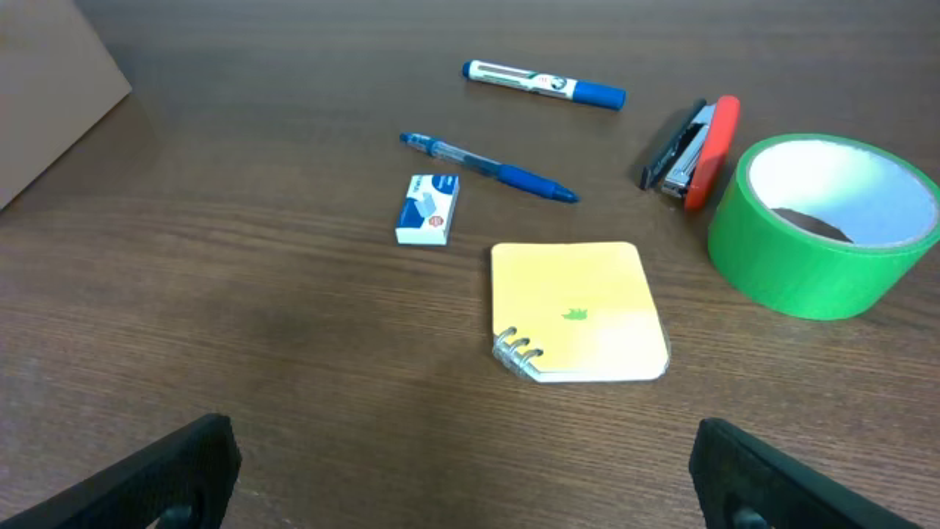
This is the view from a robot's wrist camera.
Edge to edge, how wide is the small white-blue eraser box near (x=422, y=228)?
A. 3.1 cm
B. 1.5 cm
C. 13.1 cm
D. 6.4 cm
A
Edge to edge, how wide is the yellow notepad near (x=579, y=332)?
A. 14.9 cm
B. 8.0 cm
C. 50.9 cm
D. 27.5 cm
B
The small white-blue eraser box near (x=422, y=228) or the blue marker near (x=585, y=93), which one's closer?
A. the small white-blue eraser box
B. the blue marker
A
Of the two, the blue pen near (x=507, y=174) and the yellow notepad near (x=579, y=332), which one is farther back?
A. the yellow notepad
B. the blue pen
B
